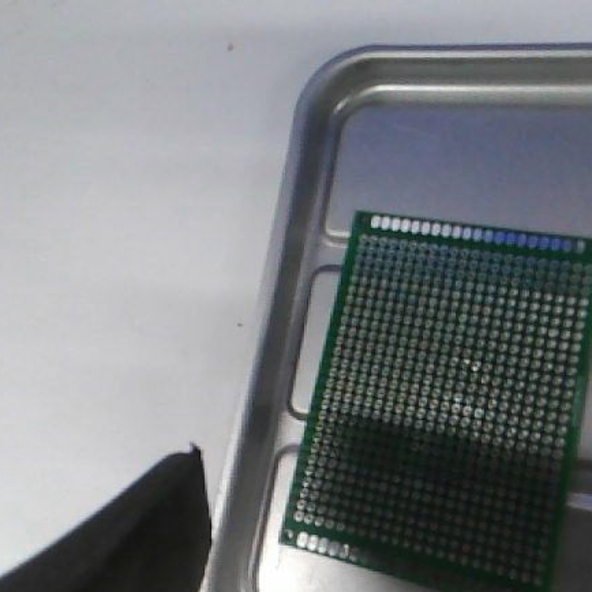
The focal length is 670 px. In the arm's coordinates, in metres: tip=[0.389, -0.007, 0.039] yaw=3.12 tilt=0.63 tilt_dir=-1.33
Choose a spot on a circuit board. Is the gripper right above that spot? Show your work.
Circuit board: at (452, 409)
Going straight down, the gripper lands at: (438, 491)
Offset right in the image ≈ 0.004 m
Offset up in the image ≈ 0.018 m
Image right, in the arm's axes = (cos(yaw), sin(yaw)) = (cos(3.12), sin(3.12)) = (-1.000, 0.022)
Image up, in the arm's axes = (-sin(yaw), cos(yaw)) = (-0.022, -1.000)
Move = offset right * image right + offset up * image up = 0.004 * (-1.000, 0.022) + 0.018 * (-0.022, -1.000) = (-0.004, -0.018) m
Target = tip + move = (0.389, -0.007) + (-0.004, -0.018) = (0.385, -0.025) m
Distance to move = sqrt((-0.004)^2 + (-0.018)^2) = 0.018 m
Lined up (within 0.02 m)? 0.018 < 0.02, so yes
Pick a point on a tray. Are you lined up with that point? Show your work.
Tray: at (268, 409)
Going straight down, the gripper lands at: (438, 491)
Offset right in the image ≈ -0.040 m
Offset up in the image ≈ 0.020 m
Image right, in the arm's axes = (cos(yaw), sin(yaw)) = (cos(3.12), sin(3.12)) = (-1.000, 0.022)
Image up, in the arm's axes = (-sin(yaw), cos(yaw)) = (-0.022, -1.000)
Move = offset right * image right + offset up * image up = -0.040 * (-1.000, 0.022) + 0.020 * (-0.022, -1.000) = (0.040, -0.021) m
Target = tip + move = (0.389, -0.007) + (0.040, -0.021) = (0.429, -0.028) m
Distance to move = sqrt(0.040^2 + (-0.021)^2) = 0.045 m
Lined up (within 0.02 m)? 0.045 >= 0.02, so no
